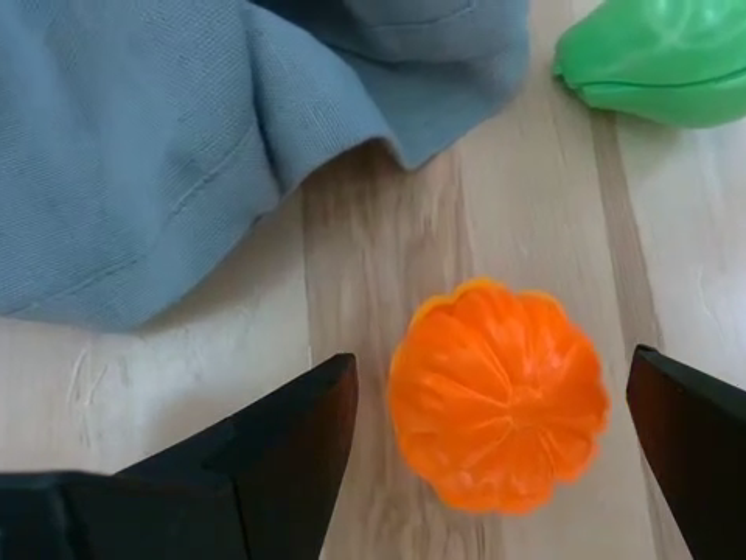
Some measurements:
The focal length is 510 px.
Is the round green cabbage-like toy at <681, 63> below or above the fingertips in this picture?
Above
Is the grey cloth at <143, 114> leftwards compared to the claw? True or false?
True
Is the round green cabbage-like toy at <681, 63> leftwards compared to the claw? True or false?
False
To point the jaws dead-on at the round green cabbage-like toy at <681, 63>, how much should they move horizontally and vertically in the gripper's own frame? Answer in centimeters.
Right: 5.1 cm and up: 6.5 cm
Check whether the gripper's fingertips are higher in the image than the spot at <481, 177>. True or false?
False
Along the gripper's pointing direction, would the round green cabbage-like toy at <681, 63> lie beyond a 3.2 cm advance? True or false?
True
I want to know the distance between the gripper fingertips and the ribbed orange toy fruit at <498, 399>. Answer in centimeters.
0.7 cm
